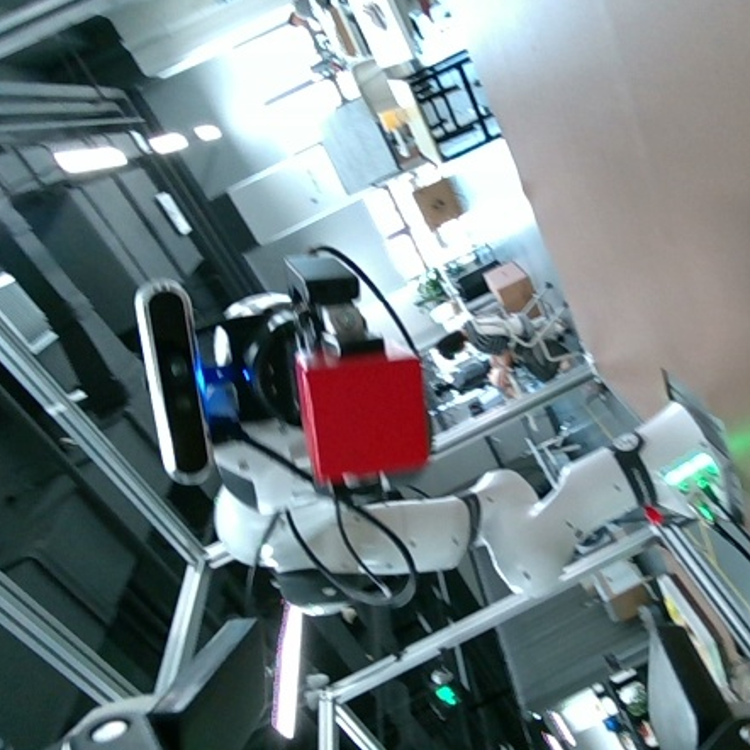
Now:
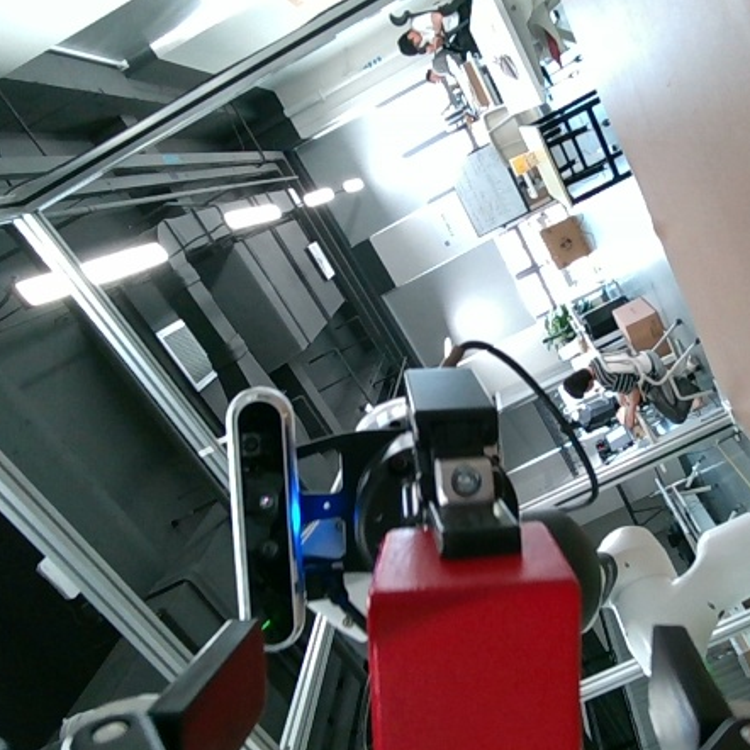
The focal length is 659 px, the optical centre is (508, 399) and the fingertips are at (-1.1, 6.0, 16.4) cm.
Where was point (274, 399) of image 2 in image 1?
[177, 291]
